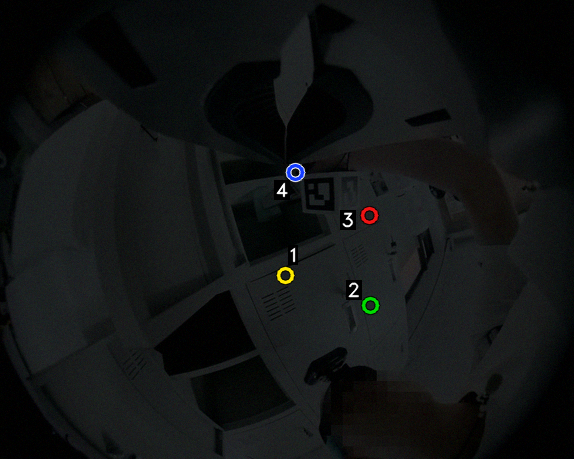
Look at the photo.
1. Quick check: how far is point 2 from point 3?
31.2 centimeters
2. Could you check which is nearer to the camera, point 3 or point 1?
point 1
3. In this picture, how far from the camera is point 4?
23.5 centimeters
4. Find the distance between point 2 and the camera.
37.2 centimeters
